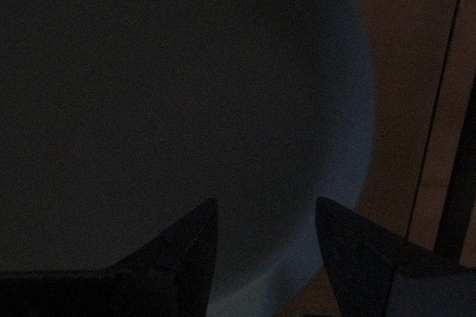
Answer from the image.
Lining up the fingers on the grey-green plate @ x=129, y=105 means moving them 7 centimetres left and 3 centimetres up.
